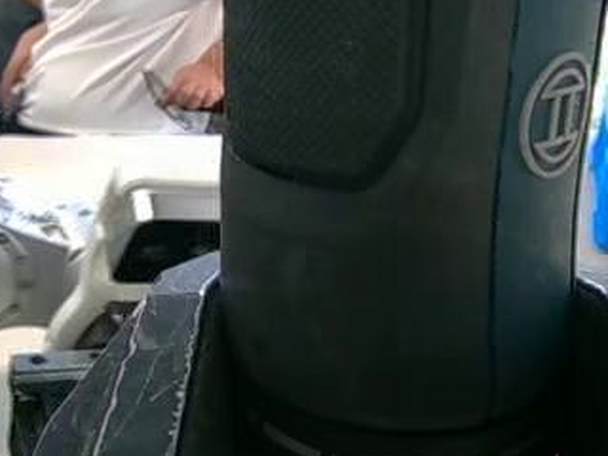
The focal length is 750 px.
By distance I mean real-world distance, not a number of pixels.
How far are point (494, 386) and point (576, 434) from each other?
0.56 inches

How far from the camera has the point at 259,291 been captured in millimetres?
72

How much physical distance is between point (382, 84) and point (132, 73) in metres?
1.140

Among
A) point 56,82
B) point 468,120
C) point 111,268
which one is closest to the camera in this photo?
point 468,120

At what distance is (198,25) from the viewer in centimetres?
114.1

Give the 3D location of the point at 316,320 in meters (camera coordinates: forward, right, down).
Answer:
(0.069, 0.001, 0.008)

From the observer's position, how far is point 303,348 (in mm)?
71

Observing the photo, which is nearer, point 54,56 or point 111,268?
point 111,268

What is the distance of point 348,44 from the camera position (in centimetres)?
5.9

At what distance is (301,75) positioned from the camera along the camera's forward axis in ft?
0.203

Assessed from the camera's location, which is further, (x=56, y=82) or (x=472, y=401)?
(x=56, y=82)

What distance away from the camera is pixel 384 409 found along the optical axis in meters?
0.070

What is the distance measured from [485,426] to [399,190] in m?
0.026

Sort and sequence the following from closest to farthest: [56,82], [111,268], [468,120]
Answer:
[468,120]
[111,268]
[56,82]

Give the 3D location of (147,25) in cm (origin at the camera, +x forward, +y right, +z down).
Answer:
(114.6, -24.3, -31.5)

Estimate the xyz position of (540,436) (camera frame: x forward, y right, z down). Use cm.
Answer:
(7.7, 2.5, 2.2)

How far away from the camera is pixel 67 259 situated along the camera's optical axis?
1.026ft

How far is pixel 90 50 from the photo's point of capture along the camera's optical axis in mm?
1149

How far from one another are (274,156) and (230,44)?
1.1 centimetres

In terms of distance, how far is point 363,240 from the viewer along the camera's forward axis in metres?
0.064

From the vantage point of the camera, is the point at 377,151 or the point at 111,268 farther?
the point at 111,268

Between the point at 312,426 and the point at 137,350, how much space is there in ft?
0.061
